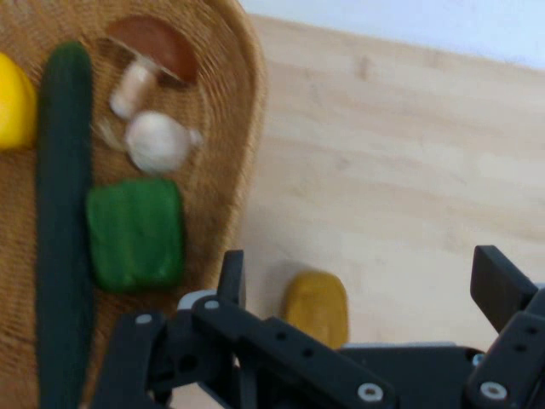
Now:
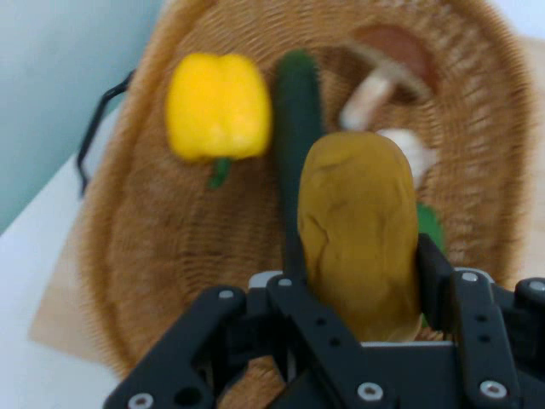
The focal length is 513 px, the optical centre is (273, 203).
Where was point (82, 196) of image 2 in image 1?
out of view
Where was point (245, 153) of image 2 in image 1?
[7, 142]
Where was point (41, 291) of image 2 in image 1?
out of view
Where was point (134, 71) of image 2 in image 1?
out of view
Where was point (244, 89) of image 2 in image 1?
out of view
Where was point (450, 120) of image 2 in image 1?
[214, 104]
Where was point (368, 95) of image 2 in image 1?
[130, 85]
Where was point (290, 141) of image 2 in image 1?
[53, 128]
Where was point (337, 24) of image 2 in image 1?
[113, 17]
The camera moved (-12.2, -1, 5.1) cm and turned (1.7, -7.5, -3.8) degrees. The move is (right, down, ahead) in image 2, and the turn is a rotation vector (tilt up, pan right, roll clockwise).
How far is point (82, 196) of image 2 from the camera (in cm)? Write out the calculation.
Same point in image 1: out of view, so can't triangulate
Depth by eye ≈ 42.6 cm
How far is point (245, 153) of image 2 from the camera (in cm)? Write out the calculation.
Same point in image 1: (7, 142)
Lens distortion: small
Without the rotation = (7, 142) rotated by (-1.7, 7.5, 3.8) degrees = (92, 146)
Disparity in x = 92 - 245 = -153 px
Pixels from centre = 92 - 273 = -181 px
Depth = (focal length · move right - pixels from centre · move ahead) / disparity = (513 · (-12.2) - (-181) · 5.1) / (-153) = (-6258.6 - (-923.1)) / (-153) = -5335.5 / (-153) = 34.9 cm
